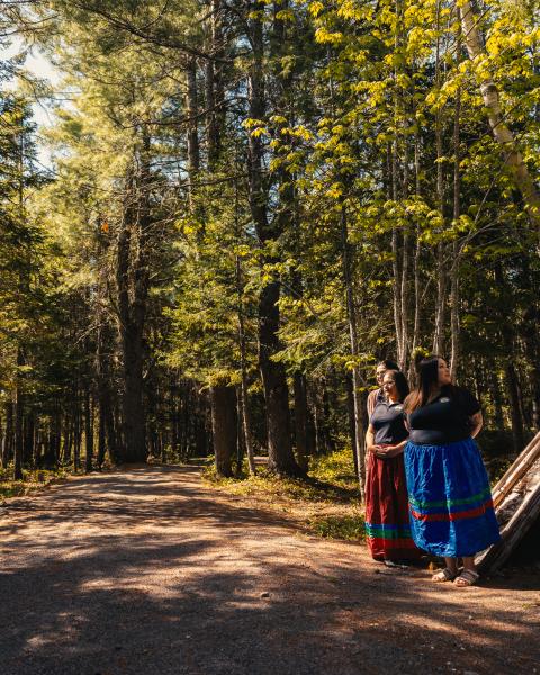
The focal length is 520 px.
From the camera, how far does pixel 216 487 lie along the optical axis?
13.0 metres

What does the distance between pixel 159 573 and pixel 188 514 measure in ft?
13.3

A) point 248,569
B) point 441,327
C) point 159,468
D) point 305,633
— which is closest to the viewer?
point 305,633

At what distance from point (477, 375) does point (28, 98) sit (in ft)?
55.1

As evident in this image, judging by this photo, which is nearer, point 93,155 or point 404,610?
point 404,610

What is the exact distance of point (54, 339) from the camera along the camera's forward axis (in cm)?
1927

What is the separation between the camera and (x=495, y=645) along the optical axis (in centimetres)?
329

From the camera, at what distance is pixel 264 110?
13617 mm

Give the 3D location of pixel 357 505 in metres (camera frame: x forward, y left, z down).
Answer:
(10.84, -1.81, 3.50)

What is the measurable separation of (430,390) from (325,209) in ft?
20.1

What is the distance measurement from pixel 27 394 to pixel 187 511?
1409 centimetres

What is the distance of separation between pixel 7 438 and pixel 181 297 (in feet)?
64.2

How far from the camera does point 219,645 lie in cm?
326

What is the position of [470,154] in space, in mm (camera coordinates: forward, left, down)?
(7242, -2790, -2540)

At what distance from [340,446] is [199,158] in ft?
78.9

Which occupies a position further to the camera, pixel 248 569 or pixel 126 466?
pixel 126 466

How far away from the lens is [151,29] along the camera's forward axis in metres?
11.1

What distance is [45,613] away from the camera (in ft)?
13.2

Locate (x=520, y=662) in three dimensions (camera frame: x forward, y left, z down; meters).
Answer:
(3.07, -1.47, 1.91)

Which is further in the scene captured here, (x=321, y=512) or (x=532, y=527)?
(x=321, y=512)

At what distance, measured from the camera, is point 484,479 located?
15.8ft

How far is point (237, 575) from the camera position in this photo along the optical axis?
4.80 metres

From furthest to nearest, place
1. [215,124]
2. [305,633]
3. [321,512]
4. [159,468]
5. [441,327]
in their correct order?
1. [159,468]
2. [215,124]
3. [321,512]
4. [441,327]
5. [305,633]
